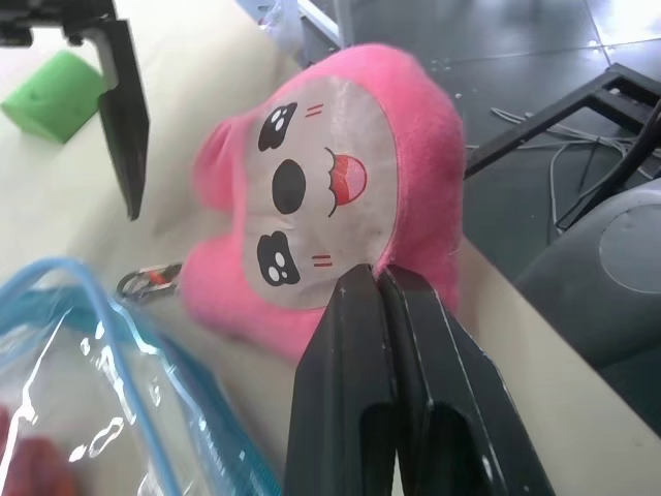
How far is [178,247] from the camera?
19.0cm

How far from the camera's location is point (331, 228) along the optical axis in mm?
115

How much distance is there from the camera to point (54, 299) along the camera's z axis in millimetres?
174

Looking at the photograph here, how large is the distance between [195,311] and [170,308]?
0.057 feet

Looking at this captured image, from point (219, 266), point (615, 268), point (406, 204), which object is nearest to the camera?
point (406, 204)

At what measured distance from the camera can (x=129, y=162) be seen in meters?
0.172

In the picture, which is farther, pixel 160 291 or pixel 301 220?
pixel 160 291

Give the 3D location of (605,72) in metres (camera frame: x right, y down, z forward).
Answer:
(0.728, -0.467, 1.055)

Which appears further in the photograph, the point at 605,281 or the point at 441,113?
the point at 605,281

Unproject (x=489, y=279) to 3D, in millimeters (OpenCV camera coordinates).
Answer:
(61, 11, 155)

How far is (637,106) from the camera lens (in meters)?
1.000

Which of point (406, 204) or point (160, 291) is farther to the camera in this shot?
point (160, 291)

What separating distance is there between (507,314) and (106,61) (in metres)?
0.187

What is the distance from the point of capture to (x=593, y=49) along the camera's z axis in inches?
50.56

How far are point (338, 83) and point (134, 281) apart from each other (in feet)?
0.420

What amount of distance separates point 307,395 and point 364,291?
25mm

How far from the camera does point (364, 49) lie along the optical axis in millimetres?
123

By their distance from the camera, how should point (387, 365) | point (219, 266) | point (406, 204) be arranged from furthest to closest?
1. point (219, 266)
2. point (406, 204)
3. point (387, 365)

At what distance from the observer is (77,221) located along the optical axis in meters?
0.214

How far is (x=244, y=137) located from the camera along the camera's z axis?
0.152m

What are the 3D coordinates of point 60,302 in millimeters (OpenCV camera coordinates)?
(-116, 23, 174)

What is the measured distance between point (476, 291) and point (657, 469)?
71mm

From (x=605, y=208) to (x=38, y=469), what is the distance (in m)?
0.324
